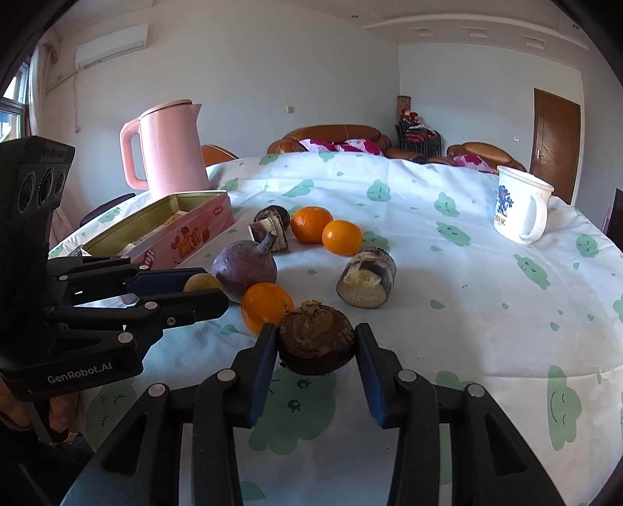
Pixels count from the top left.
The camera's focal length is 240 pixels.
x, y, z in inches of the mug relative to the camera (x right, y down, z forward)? (10.7, -3.7, 9.1)
